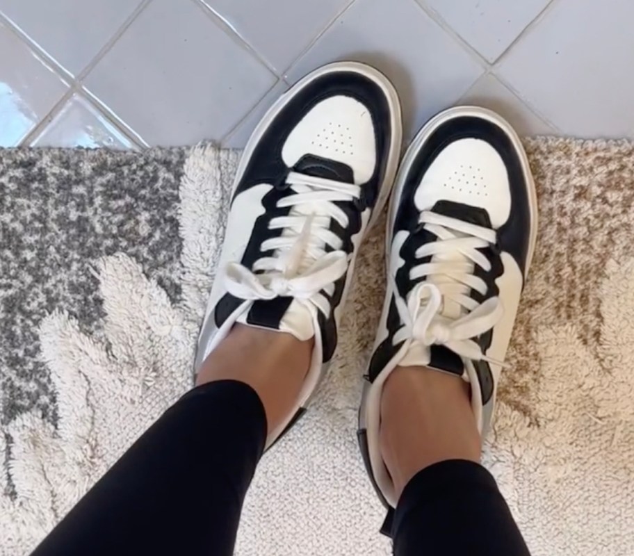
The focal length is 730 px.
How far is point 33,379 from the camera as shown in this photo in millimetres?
816

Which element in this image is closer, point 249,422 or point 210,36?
point 249,422

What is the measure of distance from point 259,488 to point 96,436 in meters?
0.19

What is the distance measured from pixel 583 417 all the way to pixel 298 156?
0.41 meters

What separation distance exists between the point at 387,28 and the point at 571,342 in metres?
0.39

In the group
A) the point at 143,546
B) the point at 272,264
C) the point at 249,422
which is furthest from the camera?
the point at 272,264

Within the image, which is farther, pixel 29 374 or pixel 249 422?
pixel 29 374

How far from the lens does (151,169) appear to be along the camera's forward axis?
80cm

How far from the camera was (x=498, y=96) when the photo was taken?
778 millimetres

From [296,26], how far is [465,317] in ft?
1.16

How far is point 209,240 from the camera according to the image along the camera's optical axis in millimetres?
804

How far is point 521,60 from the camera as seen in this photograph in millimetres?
772

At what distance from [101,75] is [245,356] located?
36 centimetres

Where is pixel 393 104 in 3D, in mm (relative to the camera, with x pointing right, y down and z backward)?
(80, -182, -770)

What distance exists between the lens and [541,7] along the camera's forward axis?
2.50 feet

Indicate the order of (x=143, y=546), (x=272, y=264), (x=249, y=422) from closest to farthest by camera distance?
(x=143, y=546) < (x=249, y=422) < (x=272, y=264)

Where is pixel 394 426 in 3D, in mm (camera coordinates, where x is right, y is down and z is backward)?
(71, 137, -677)

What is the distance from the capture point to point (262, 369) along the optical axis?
26.3 inches

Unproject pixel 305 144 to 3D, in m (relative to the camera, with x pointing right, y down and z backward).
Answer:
(-0.01, -0.14, -0.78)

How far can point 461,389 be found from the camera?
0.71 meters

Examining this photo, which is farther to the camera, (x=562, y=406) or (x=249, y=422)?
(x=562, y=406)

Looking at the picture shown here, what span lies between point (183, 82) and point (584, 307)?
49cm

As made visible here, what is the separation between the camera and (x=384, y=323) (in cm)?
75
